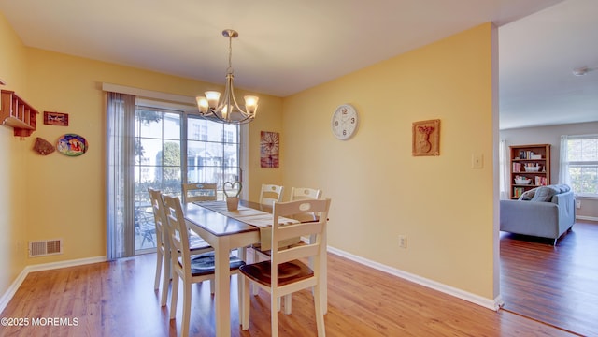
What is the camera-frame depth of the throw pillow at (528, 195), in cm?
481.2
